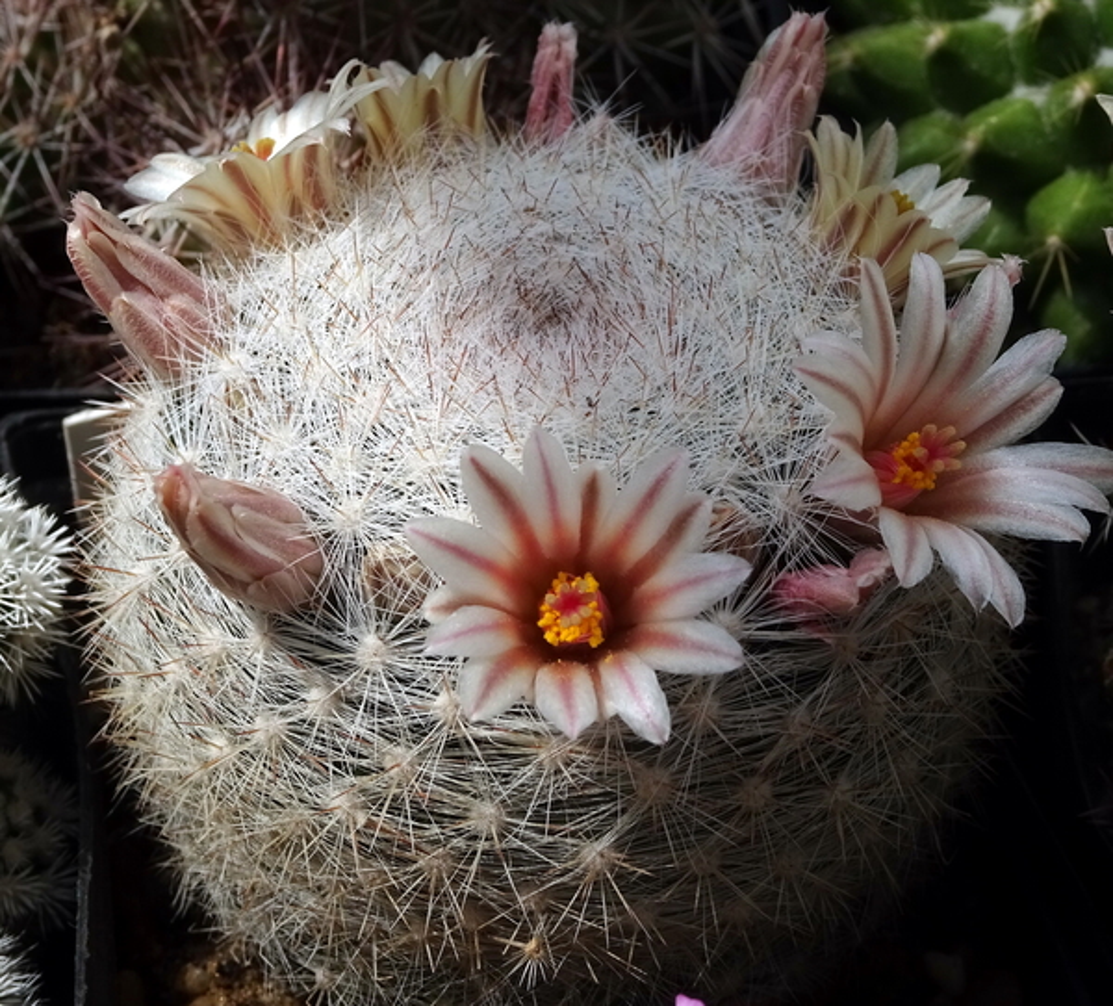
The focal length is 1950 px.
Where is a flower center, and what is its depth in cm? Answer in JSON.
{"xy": [917, 463], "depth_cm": 16.5}
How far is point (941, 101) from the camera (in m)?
0.232
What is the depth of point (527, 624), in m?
0.159
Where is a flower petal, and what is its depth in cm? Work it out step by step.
Position in the image: (689, 587)
Edges: (629, 609), (748, 563)
Span in the image = √((748 - 629)² + (609 - 563)²) = 128 px
Actual span ≈ 1.0 cm
Distance = focal length × actual span / span in the image = 1950 × 1.0 / 128 = 15.2 cm
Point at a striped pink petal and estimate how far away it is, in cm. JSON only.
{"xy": [685, 646], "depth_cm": 15.2}
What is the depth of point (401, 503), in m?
0.163
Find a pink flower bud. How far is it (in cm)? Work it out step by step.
Position in the image: (140, 288)
Edges: (73, 203), (193, 357)
Span in the image = √((193 - 73)² + (357 - 203)²) = 195 px
Actual span ≈ 1.8 cm
Distance = focal length × actual span / span in the image = 1950 × 1.8 / 195 = 18.0 cm
